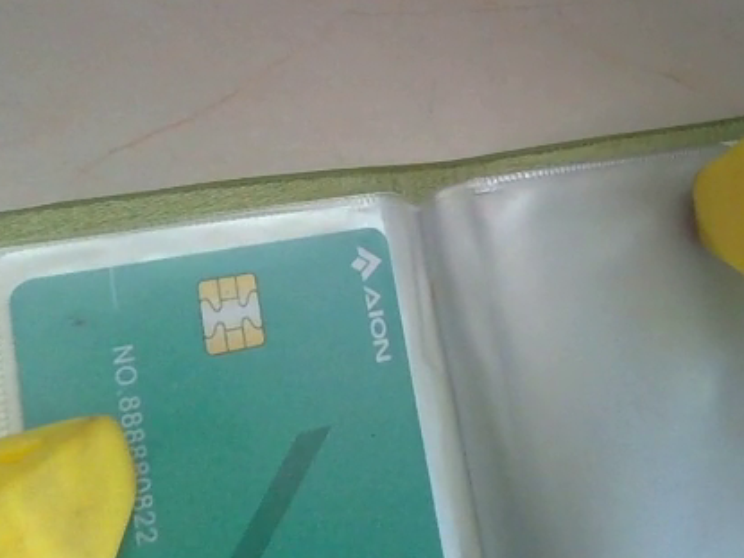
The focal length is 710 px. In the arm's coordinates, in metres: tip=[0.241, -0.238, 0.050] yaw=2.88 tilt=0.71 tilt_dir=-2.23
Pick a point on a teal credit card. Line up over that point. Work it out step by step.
Teal credit card: at (246, 365)
Spot straight below the gripper: (423, 423)
Offset right in the picture ≈ -0.031 m
Offset up in the picture ≈ 0.010 m
Picture right, in the arm's axes = (cos(yaw), sin(yaw)) = (cos(2.88), sin(2.88)) = (-0.966, 0.259)
Picture up, in the arm's axes = (-sin(yaw), cos(yaw)) = (-0.259, -0.966)
Move = offset right × picture right + offset up × picture up = -0.031 × (-0.966, 0.259) + 0.010 × (-0.259, -0.966) = (0.027, -0.018) m
New position = tip + move = (0.241, -0.238) + (0.027, -0.018) = (0.268, -0.256) m
Length of the move = √(0.027² + (-0.018)²) = 0.032 m
Already lined up (within 0.02 m)? 0.032 ≥ 0.02, so no
